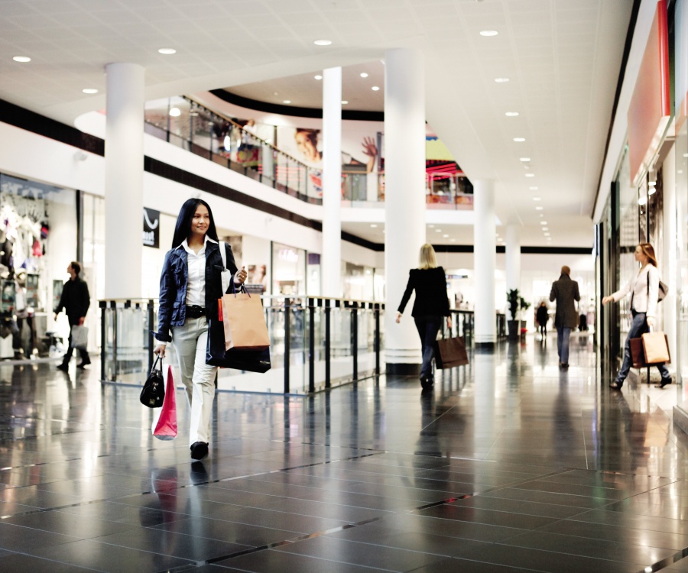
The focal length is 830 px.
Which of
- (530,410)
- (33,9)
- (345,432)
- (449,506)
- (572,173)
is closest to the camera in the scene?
(449,506)

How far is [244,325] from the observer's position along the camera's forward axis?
471 cm

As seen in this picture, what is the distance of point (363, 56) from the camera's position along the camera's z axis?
451 inches

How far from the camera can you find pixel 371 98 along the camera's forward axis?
111ft

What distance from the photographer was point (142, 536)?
3.04m

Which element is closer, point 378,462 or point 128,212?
point 378,462

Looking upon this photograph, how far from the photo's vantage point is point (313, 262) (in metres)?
30.5

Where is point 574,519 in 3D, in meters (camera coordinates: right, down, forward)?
(0.91, 0.92, 3.29)

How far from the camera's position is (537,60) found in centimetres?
1183

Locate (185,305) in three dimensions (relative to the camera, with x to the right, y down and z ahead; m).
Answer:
(-0.91, 0.11, 4.77)

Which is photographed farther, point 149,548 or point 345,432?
point 345,432

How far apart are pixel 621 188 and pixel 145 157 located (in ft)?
32.9

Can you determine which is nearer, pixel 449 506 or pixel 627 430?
pixel 449 506

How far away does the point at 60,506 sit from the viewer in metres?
3.55

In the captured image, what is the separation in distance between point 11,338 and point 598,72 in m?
10.7

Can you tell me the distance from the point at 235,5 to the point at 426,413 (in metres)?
5.26

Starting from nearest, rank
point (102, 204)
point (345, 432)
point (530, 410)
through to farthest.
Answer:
point (345, 432)
point (530, 410)
point (102, 204)

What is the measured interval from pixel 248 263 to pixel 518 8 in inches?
685

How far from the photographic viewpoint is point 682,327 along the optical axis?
6586 mm

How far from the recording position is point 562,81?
1295 cm

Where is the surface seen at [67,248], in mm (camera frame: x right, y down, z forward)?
(-5412, -741, 16328)

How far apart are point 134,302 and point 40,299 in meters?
6.08

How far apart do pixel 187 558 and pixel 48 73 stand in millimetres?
10940
